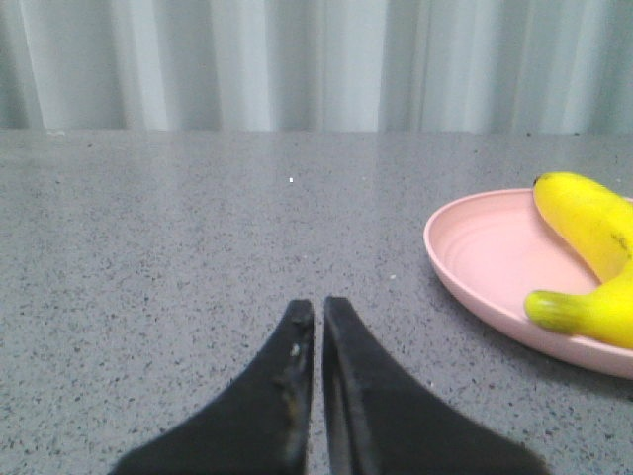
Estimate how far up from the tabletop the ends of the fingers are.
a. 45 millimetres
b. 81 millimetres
b.
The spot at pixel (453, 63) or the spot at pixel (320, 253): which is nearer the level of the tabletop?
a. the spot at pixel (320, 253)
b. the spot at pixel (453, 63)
a.
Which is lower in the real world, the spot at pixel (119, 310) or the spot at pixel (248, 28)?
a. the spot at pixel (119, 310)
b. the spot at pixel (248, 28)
a.
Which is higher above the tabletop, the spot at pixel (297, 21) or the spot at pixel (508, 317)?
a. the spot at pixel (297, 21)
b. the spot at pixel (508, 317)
a.
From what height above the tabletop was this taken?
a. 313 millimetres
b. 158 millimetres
b.
